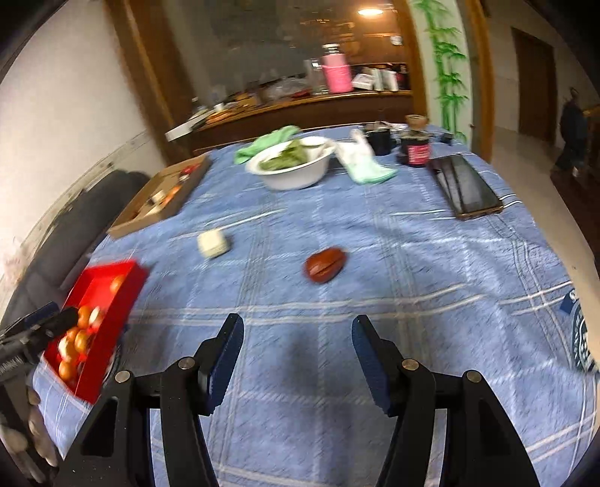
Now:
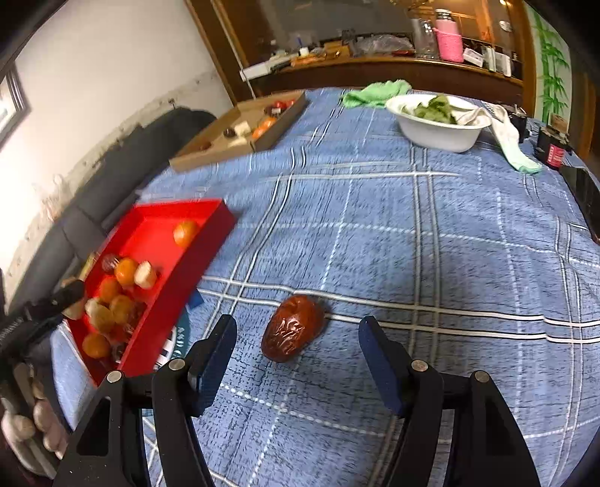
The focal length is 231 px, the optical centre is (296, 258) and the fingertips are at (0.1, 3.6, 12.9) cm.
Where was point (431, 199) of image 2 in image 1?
[266, 233]
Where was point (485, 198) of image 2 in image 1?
[307, 220]
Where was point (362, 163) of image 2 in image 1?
[227, 217]
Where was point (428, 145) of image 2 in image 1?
[280, 189]
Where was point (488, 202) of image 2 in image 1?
[310, 223]
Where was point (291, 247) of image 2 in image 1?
[175, 286]
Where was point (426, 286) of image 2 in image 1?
[247, 294]
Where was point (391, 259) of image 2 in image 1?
[229, 282]
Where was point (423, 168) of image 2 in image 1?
[267, 209]
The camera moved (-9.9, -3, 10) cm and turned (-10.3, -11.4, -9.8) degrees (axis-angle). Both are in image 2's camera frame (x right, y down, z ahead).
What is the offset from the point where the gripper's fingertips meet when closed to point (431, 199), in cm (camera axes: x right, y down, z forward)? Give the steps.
In image 1: (266, 233)
Lens distortion: too large to triangulate
Estimated depth ~ 19.2 cm
Right of the camera ~ 13.2 cm
Down from the camera ~ -5.8 cm
Offset = (right, down, depth) - fingertips = (13.2, -5.8, 19.2) - (0.1, 3.6, 12.9) = (13.1, -9.4, 6.3) cm
If I closed now, would that point be between the fingertips? no
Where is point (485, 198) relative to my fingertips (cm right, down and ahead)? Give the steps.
In image 1: (307, 220)
Lens distortion: too large to triangulate
Estimated depth ~ 15.7 cm
Right of the camera ~ 17.8 cm
Down from the camera ~ -5.7 cm
Offset = (right, down, depth) - fingertips = (17.8, -5.7, 15.7) - (0.1, 3.6, 12.9) = (17.7, -9.3, 2.8) cm
If I closed now, would that point be between the fingertips? no
